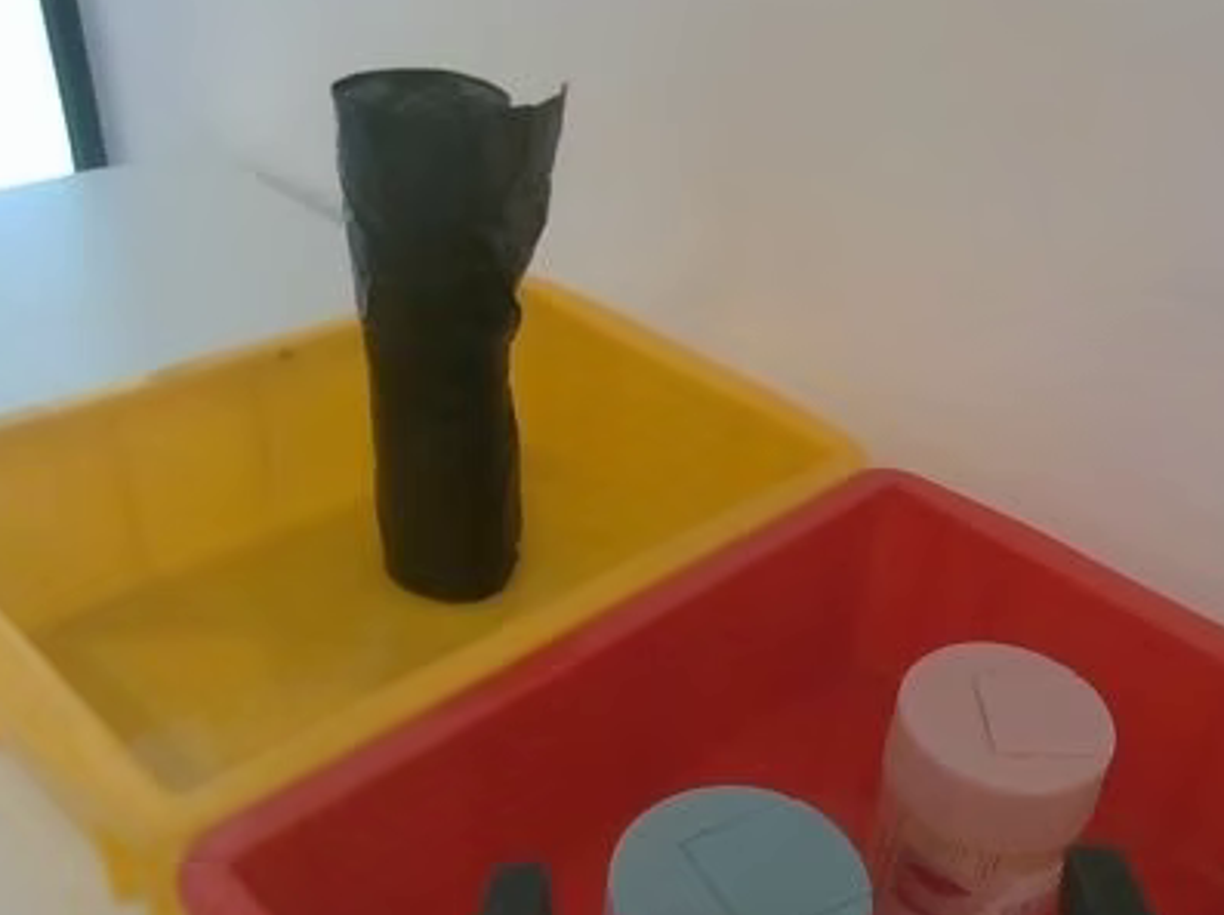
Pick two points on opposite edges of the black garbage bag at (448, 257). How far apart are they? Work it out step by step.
Physical size ≈ 16.3 cm
Endpoints: (448, 72), (448, 599)
Size in the image = 599 - 72 = 527 px
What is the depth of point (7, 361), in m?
0.506
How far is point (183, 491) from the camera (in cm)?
39.5
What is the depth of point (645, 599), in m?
0.318
